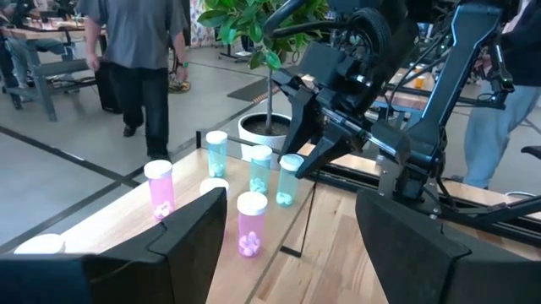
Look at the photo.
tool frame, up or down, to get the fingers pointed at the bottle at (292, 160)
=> Down.
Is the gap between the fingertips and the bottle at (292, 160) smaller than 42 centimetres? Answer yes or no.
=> Yes.
